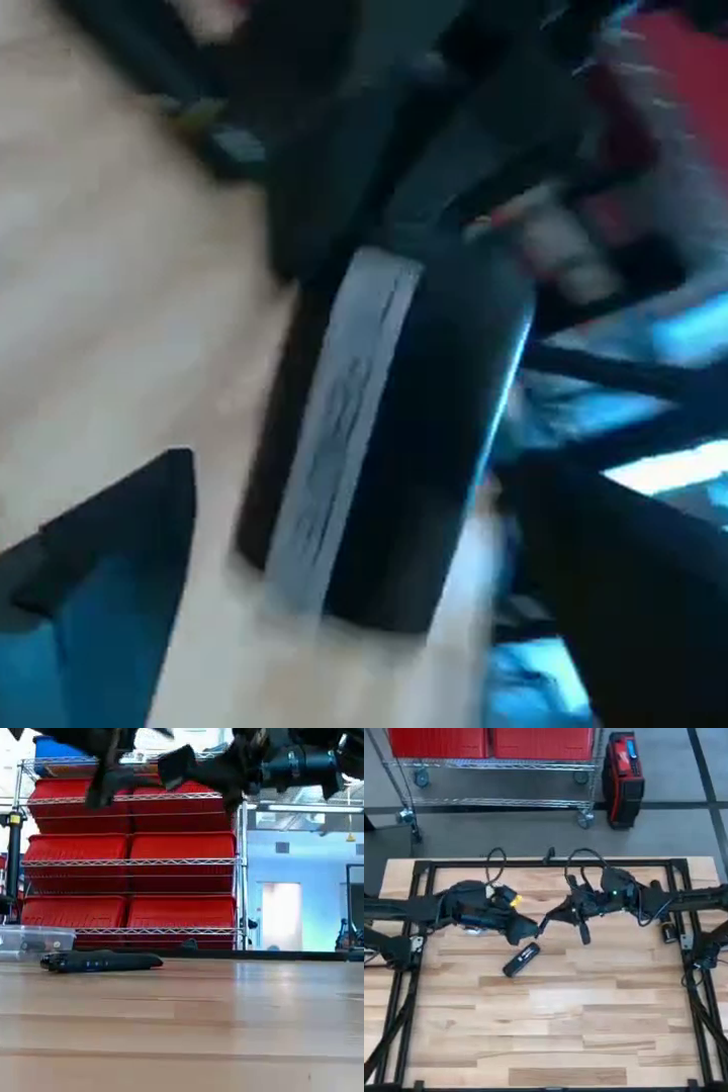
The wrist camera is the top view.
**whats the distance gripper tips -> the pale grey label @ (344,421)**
0.013 meters

